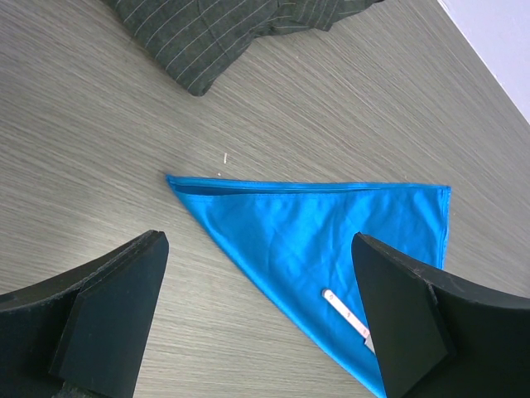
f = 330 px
(1) From the jaws, how far left or right is the dark grey striped shirt at (194, 37) in mm?
Solution: Maybe 55 millimetres to the left.
(2) What forward advance puts the fingertips level with the dark grey striped shirt at (194, 37) in mm?
Solution: That'd be 195 millimetres.
(3) Is the gripper currently to the right of the blue napkin at (287, 232), so that it must move left? Return a boolean.
Solution: False
(4) how far till the fingertips are even with the blue napkin at (287, 232)
Answer in mm.
Solution: 134 millimetres or so.
